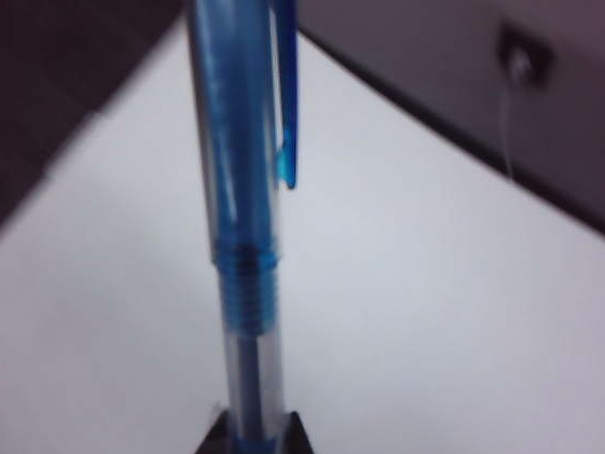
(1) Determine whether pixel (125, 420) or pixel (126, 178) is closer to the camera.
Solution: pixel (125, 420)
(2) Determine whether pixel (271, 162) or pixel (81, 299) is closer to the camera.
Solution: pixel (271, 162)
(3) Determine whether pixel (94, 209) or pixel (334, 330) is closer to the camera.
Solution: pixel (334, 330)
